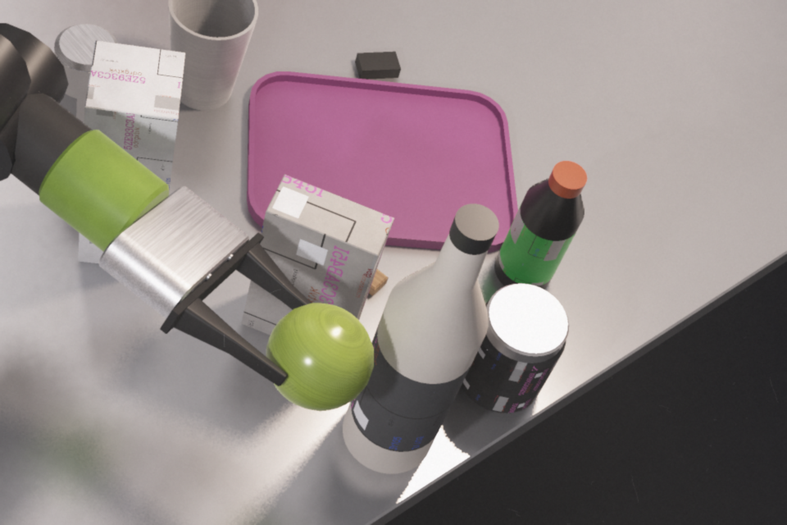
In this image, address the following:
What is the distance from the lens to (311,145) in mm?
1345

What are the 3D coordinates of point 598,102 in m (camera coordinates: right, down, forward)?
(0.209, -0.162, 1.457)

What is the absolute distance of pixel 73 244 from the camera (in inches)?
48.57

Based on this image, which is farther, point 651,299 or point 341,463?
point 651,299

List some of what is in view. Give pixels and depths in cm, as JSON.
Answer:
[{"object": "bottle", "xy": [423, 350], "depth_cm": 101.8}, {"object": "cup", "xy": [211, 54], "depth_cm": 127.0}]

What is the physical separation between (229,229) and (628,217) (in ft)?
1.59

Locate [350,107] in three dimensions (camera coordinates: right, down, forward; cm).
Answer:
(-4.2, -15.0, 138.2)

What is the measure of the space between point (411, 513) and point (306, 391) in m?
0.97

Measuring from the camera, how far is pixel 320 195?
1109 mm

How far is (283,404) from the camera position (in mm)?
1187

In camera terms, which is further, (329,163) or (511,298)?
(329,163)

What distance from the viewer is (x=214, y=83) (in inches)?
51.57

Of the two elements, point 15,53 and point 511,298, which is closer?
point 15,53

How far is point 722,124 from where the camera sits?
1475 millimetres

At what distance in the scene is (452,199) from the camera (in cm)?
134.2

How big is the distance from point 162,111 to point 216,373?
23.8cm

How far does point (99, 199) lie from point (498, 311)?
1.143 ft

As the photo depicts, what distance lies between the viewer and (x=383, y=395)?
1.08 meters
